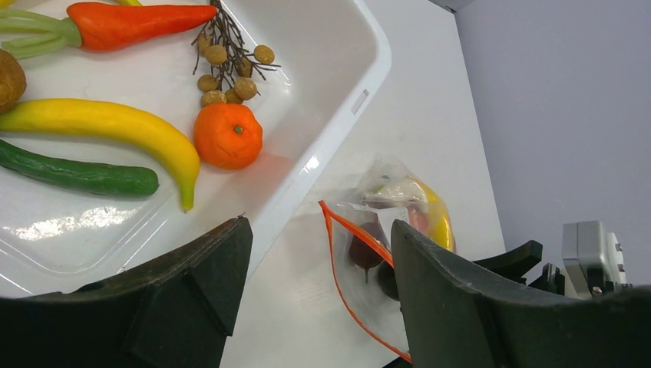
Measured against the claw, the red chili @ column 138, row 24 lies left.
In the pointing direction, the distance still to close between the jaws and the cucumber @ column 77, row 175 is 10 cm.
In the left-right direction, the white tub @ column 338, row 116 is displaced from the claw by 1 cm to the right.
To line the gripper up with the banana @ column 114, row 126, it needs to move 19 cm to the left.
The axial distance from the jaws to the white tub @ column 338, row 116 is 16 cm.
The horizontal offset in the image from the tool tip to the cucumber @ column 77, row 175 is 20 cm to the left.
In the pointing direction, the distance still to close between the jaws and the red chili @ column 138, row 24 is 24 cm.
